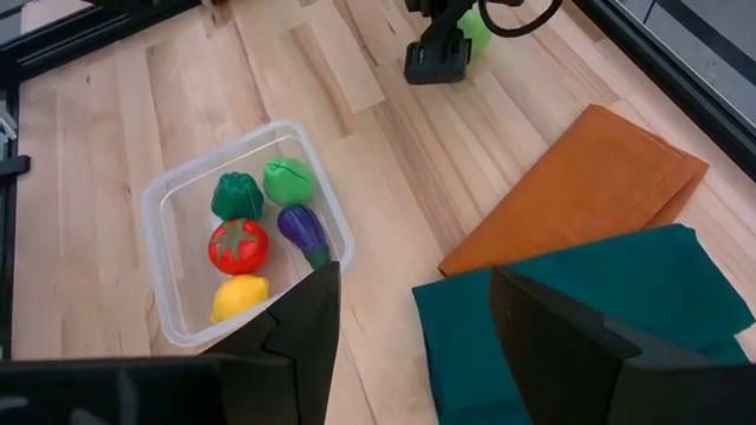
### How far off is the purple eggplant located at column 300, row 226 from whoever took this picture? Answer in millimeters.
approximately 357 millimeters

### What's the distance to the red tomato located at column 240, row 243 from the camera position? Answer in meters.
approximately 0.344 meters

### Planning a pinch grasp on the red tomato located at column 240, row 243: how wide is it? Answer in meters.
approximately 0.054 meters

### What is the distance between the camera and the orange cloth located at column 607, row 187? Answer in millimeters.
approximately 348 millimeters

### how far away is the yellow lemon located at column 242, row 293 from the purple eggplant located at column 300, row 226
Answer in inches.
approximately 3.1 inches

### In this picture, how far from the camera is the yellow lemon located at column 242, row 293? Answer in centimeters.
approximately 33.3 centimeters

